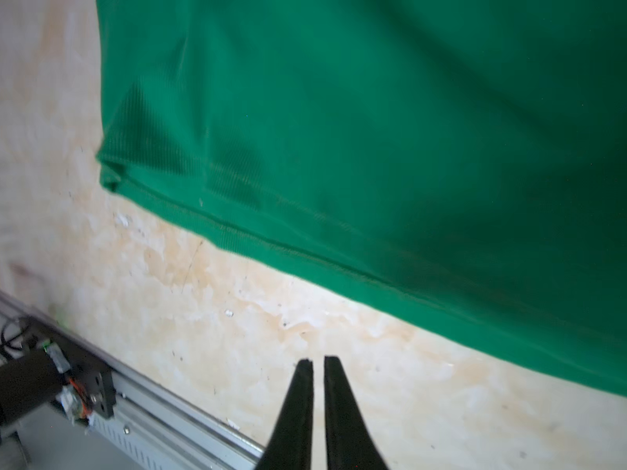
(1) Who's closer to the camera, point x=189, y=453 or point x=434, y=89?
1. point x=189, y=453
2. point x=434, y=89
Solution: 2
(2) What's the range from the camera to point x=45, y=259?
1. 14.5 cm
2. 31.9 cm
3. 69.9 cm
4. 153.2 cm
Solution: 2
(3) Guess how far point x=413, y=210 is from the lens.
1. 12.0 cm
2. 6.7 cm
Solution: 1
